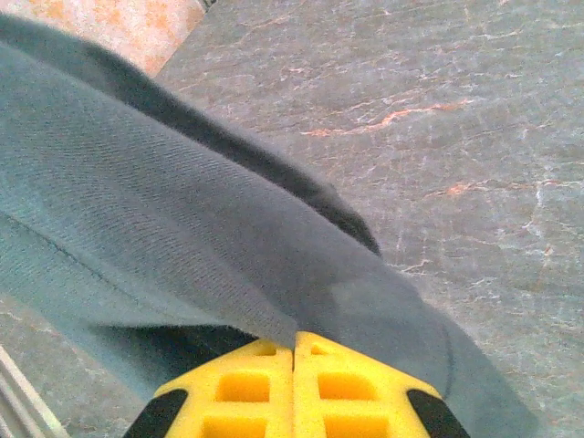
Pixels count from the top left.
the grey fabric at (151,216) camera distance - 3.1 in
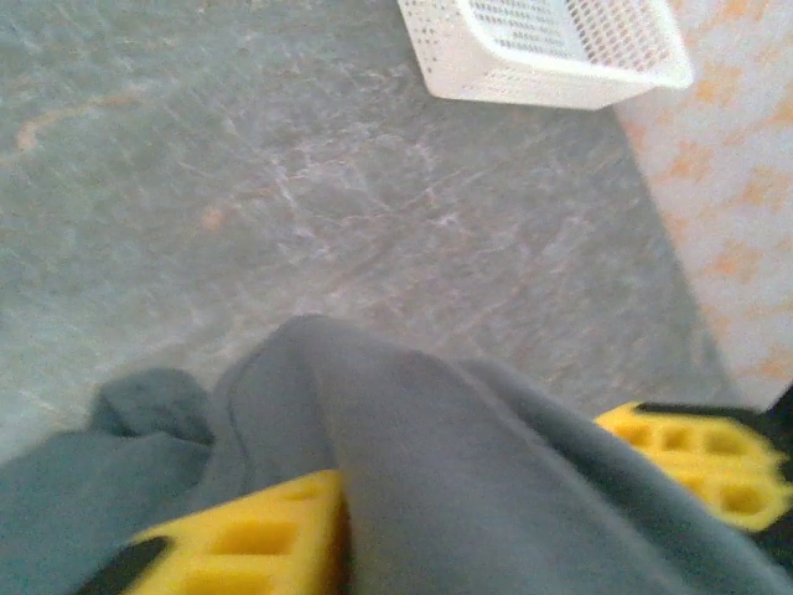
the cloth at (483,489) camera distance - 3.0 in
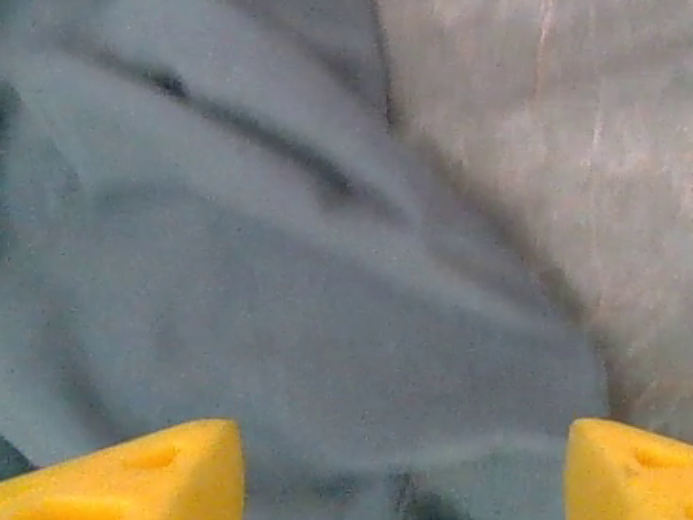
the grey fabric at (109,200) camera distance - 8.4 in
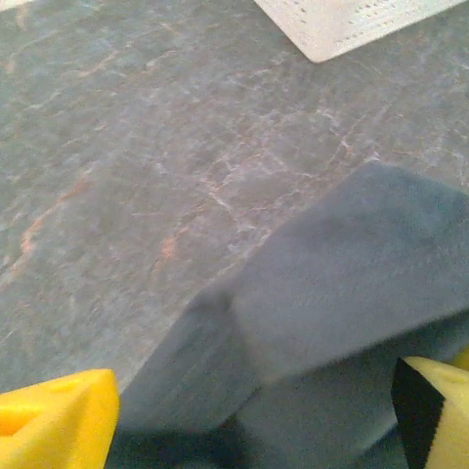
the white basket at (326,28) camera distance - 13.9 in
